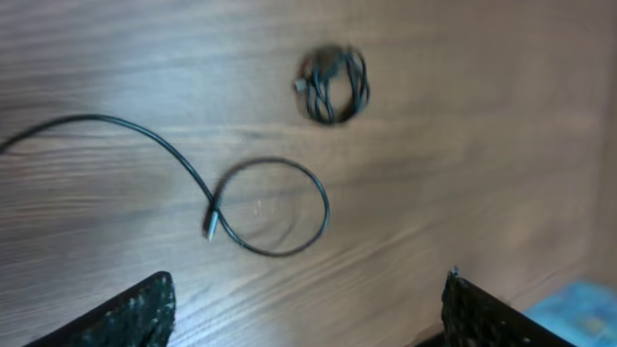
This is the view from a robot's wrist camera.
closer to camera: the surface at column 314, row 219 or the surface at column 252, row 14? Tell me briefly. Should be the surface at column 252, row 14.
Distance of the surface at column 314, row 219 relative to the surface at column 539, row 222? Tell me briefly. approx 574 millimetres
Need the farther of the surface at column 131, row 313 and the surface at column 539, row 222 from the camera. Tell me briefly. The surface at column 539, row 222, I'd say.
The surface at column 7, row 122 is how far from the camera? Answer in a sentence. It's about 251 millimetres away.
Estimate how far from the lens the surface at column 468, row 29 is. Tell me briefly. 502 millimetres or so.
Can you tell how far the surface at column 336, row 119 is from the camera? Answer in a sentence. That's 400 millimetres.
